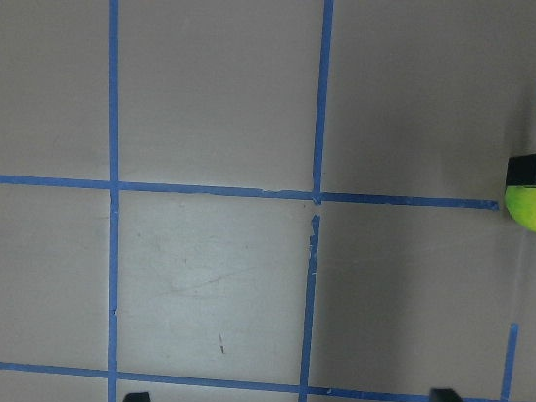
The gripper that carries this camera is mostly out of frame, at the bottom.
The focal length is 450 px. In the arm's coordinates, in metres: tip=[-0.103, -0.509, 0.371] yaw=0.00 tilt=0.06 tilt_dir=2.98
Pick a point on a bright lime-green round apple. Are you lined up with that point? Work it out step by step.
Bright lime-green round apple: at (535, 208)
Spot straight below the gripper: (284, 252)
Gap right in the picture ~ 0.254 m
Gap up in the picture ~ 0.049 m
Picture right, in the arm's axes = (cos(yaw), sin(yaw)) = (cos(0.00), sin(0.00)) = (1.000, 0.000)
Picture up, in the arm's axes = (-sin(yaw), cos(yaw)) = (0.000, 1.000)
Move = gap right * picture right + gap up * picture up = 0.254 * (1.000, 0.000) + 0.049 * (0.000, 1.000) = (0.254, 0.049) m
New position = tip + move = (-0.103, -0.509) + (0.254, 0.049) = (0.151, -0.460) m
Length of the move = sqrt(0.254**2 + 0.049**2) = 0.259 m
Lined up (within 0.02 m)? 0.259 >= 0.02, so no
